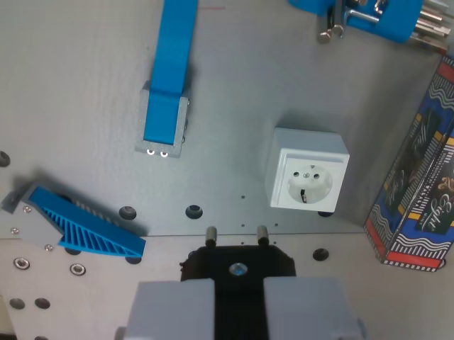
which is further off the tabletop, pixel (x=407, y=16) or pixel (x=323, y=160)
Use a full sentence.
The one that's higher is pixel (x=323, y=160).
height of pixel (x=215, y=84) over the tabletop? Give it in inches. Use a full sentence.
Measured up from the tabletop, pixel (x=215, y=84) is at 0.0 inches.
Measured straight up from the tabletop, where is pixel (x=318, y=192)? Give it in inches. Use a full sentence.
Pixel (x=318, y=192) is 1.6 inches above the tabletop.
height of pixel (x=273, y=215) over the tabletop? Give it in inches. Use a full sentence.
Relative to the tabletop, the height of pixel (x=273, y=215) is 0.0 inches.
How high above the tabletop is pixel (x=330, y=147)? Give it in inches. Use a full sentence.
Measured up from the tabletop, pixel (x=330, y=147) is at 1.4 inches.
